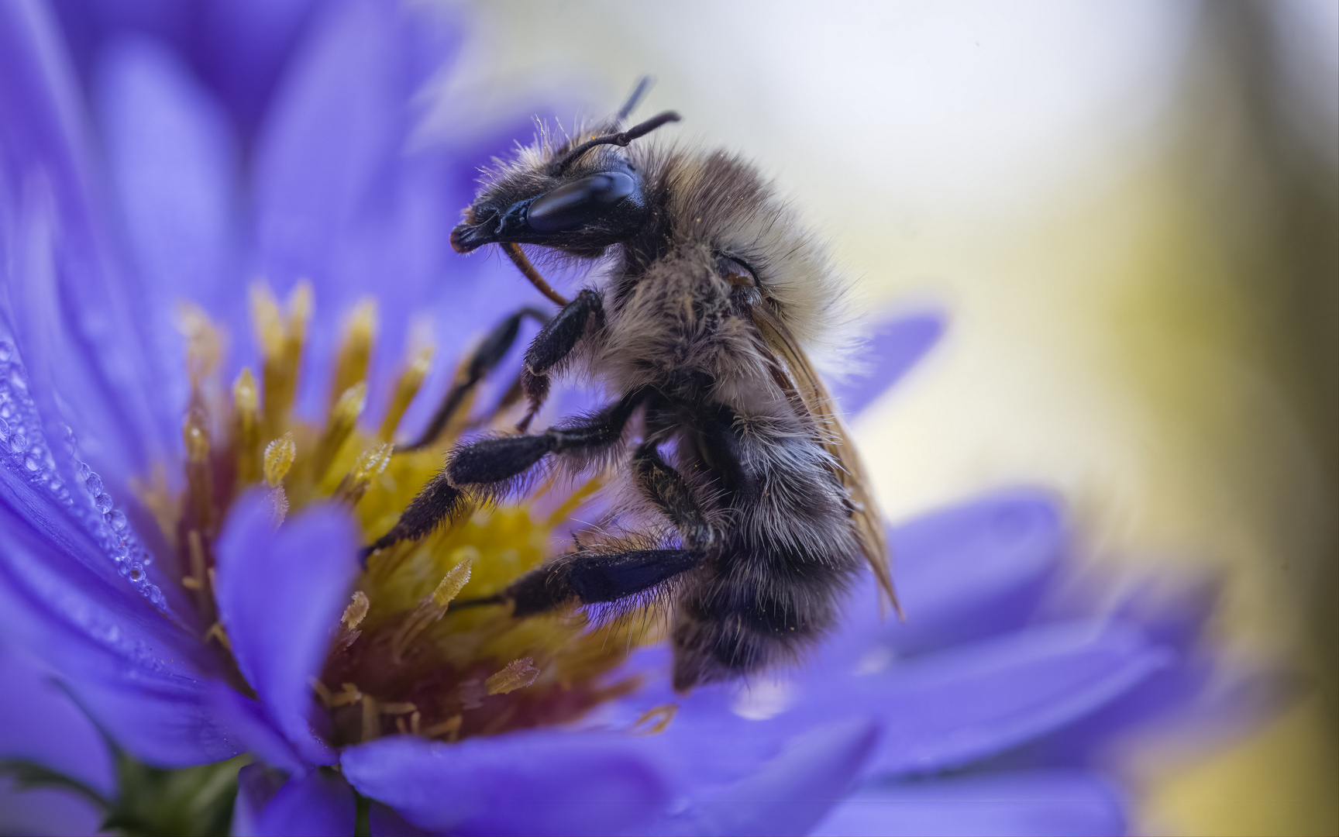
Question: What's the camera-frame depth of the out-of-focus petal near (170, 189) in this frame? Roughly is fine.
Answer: 0.04m.

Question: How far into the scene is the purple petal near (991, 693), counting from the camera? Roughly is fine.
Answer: 0.04m.

